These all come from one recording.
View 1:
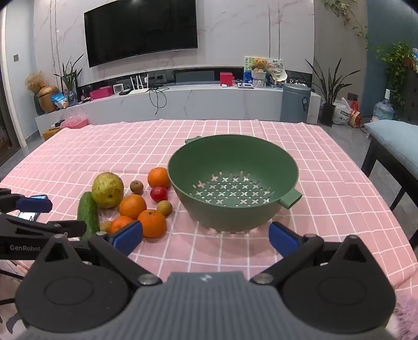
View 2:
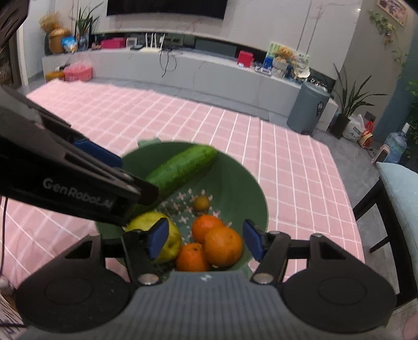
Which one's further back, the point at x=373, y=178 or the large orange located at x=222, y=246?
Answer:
The point at x=373, y=178.
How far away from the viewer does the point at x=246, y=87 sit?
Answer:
Around 59.6 inches.
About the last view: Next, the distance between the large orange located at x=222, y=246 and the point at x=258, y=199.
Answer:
Around 3.0 inches.
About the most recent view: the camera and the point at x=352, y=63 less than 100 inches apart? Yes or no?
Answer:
Yes.
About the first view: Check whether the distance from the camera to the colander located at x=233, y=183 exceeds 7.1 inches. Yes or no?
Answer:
Yes.
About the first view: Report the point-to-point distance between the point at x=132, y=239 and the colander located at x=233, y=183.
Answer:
Around 10.8 inches.
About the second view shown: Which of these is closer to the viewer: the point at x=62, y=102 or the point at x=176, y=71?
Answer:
The point at x=62, y=102.
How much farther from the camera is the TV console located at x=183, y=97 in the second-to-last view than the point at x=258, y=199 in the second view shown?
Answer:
57.1 inches.
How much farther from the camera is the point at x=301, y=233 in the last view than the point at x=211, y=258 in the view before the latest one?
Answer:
1.7 inches.
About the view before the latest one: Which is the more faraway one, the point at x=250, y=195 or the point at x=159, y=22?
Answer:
The point at x=159, y=22.
